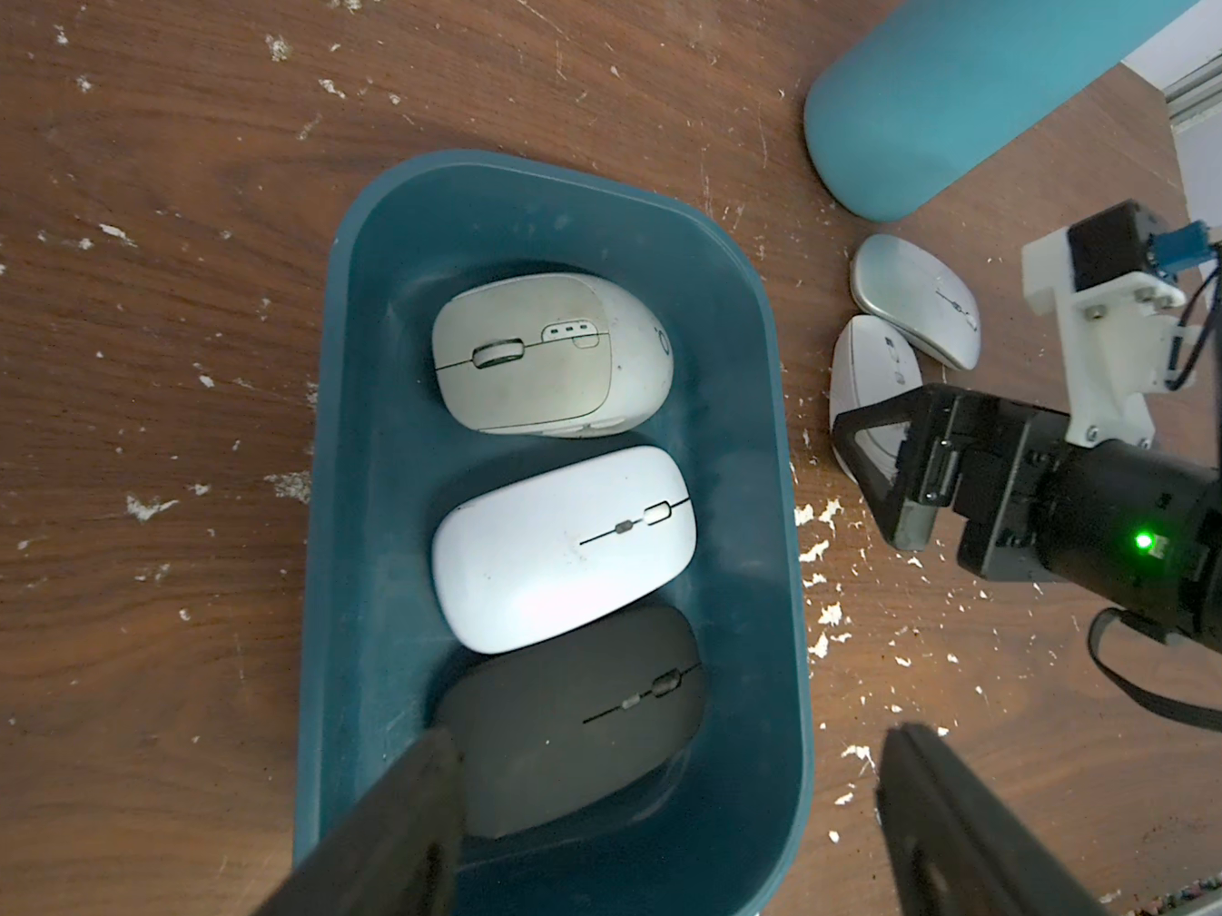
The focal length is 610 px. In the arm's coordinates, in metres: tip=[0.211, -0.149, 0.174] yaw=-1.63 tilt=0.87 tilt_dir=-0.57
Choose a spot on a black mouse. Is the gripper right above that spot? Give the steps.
Black mouse: at (578, 710)
Spot straight below the gripper: (449, 662)
Error right in the image ≈ 0.042 m
Error up in the image ≈ -0.016 m
Image right, in the arm's axes = (cos(yaw), sin(yaw)) = (cos(-1.63), sin(-1.63)) = (-0.059, -0.998)
Image up, in the arm's axes = (-sin(yaw), cos(yaw)) = (0.998, -0.059)
Move = error right × image right + error up × image up = 0.042 × (-0.059, -0.998) + (-0.016) × (0.998, -0.059) = (-0.018, -0.041) m
Target = tip + move = (0.211, -0.149) + (-0.018, -0.041) = (0.193, -0.190) m
Distance to move = √((-0.018)² + (-0.041)²) = 0.045 m
Lined up (within 0.02 m)? 0.045 ≥ 0.02, so no
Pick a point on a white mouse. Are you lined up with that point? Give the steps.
White mouse: at (566, 544)
Spot straight below the gripper: (449, 662)
Error right in the image ≈ 0.033 m
Error up in the image ≈ 0.039 m
Image right, in the arm's axes = (cos(yaw), sin(yaw)) = (cos(-1.63), sin(-1.63)) = (-0.059, -0.998)
Image up, in the arm's axes = (-sin(yaw), cos(yaw)) = (0.998, -0.059)
Move = error right × image right + error up × image up = 0.033 × (-0.059, -0.998) + 0.039 × (0.998, -0.059) = (0.037, -0.035) m
Target = tip + move = (0.211, -0.149) + (0.037, -0.035) = (0.248, -0.184) m
Distance to move = √(0.037² + (-0.035)²) = 0.051 m
Lined up (within 0.02 m)? 0.051 ≥ 0.02, so no
